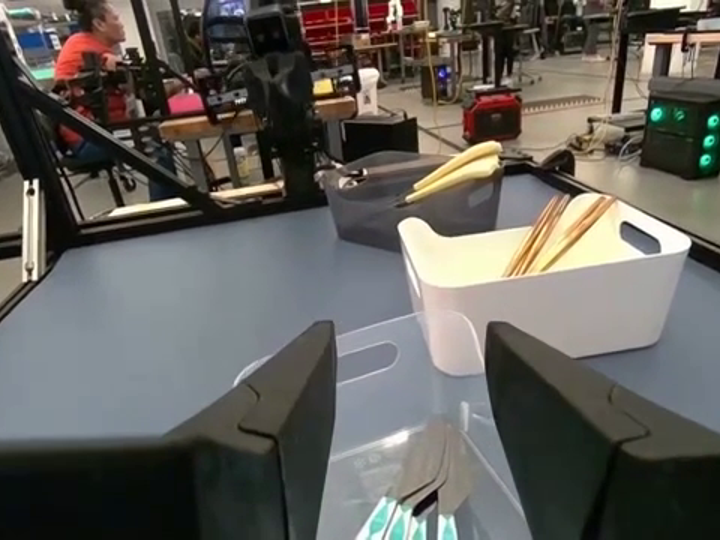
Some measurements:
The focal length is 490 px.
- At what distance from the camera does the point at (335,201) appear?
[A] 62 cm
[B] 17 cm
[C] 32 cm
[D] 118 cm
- A
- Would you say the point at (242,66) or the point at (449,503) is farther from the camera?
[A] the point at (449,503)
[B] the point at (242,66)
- B
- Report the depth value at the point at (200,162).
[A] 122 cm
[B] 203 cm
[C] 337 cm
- B
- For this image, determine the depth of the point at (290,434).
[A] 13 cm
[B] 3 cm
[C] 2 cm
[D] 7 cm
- D
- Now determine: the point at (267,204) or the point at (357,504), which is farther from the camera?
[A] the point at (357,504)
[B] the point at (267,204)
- B
